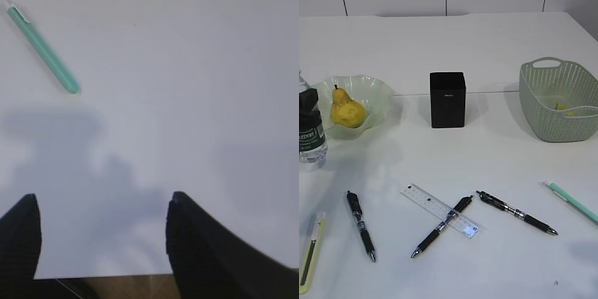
finger alignment to the green pen at pixel (42, 50) (mm):
55 left, 25 up
TCP advance needed to reach the green pen at pixel (42, 50) (mm):
219
